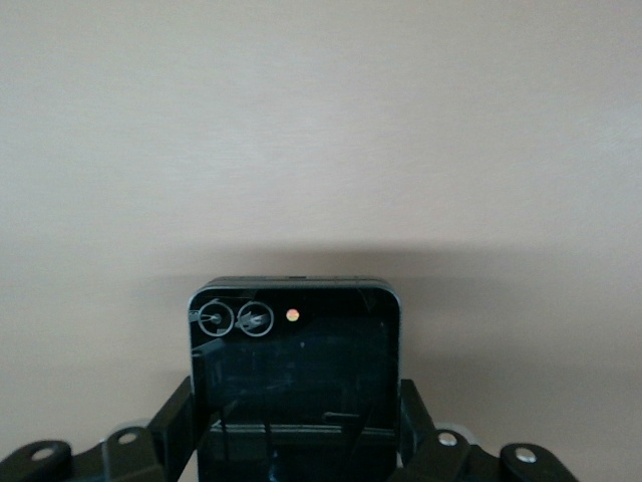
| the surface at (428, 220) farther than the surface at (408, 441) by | 55 millimetres |
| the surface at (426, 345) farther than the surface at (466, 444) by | 79 millimetres |
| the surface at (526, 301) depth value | 184 millimetres |
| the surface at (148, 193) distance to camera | 178 millimetres |
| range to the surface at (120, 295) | 183 millimetres |
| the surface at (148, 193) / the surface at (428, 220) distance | 129 millimetres |
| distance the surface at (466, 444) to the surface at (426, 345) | 80 millimetres |
